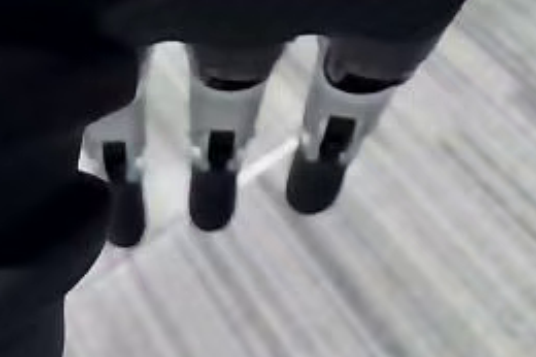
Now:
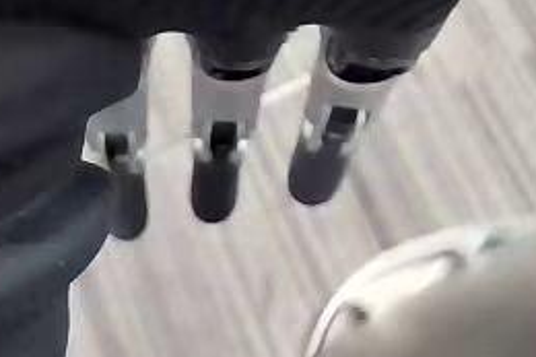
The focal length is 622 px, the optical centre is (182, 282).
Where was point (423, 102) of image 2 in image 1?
[398, 168]
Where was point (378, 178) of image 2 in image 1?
[366, 269]
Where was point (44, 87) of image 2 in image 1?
on the gripper
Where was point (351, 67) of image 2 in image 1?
on the gripper
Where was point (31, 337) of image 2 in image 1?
on the gripper
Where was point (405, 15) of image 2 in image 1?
on the gripper
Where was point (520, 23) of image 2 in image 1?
[497, 63]
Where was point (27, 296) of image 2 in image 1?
on the gripper
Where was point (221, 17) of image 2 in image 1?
on the gripper
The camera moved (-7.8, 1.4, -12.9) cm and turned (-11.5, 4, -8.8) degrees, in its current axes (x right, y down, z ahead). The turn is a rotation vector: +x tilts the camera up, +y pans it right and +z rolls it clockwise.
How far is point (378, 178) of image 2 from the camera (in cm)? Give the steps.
In image 1: (366, 269)
Lens distortion: small
With the camera's turn undone = (366, 269) rotated by (11.5, -4, 8.8) degrees = (332, 169)
Disparity in x = 332 - 378 = -46 px
Pixels from centre = 332 - 182 = 150 px
Depth = (focal length · move right - pixels from centre · move ahead) / disparity = (622 · (-7.8) - 150 · (-12.9)) / (-46) = (-4851.6 - (-1935)) / (-46) = -2916.6 / (-46) = 63.4 cm
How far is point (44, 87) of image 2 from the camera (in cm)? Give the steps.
In image 1: it moves with the camera, so can't triangulate
Depth by eye ≈ 5.0 cm
